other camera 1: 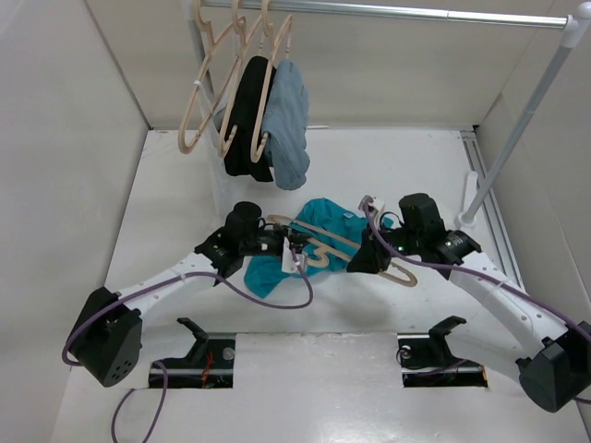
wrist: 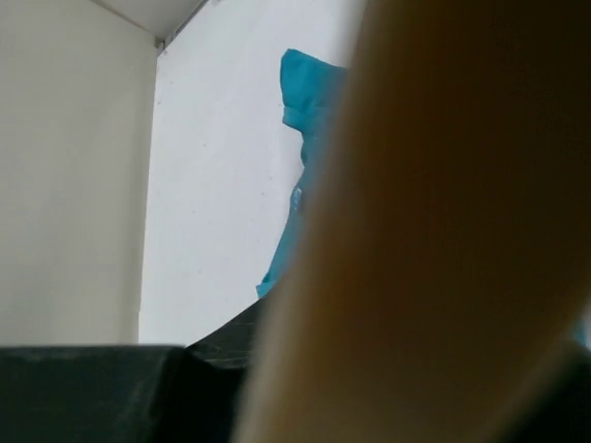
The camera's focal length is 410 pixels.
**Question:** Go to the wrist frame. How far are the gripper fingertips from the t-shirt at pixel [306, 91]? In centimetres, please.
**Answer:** 22.8

